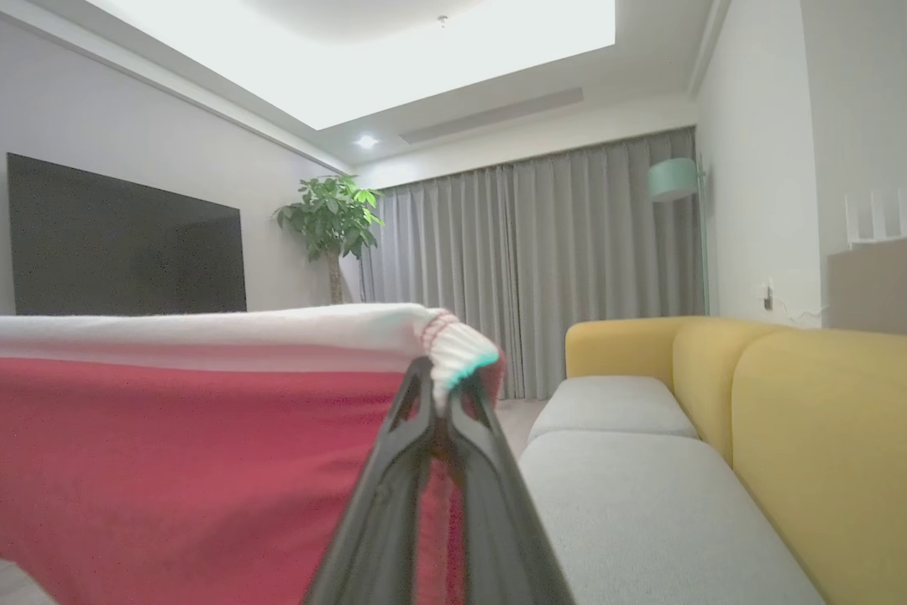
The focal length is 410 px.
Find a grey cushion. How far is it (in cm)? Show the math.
Position in the image: (626, 404)
Edge pixels: (543, 409), (678, 406)
Size in pixels = √((678 - 543)² + (409 - 406)²) = 135 px
Physical size ≈ 52.4 cm
Distance = focal length · physical size / size in pixels = 410 · 52.4 / 135 = 159.1 cm
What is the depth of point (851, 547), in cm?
55.2
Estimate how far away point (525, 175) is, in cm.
352.6
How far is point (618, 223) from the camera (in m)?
3.26
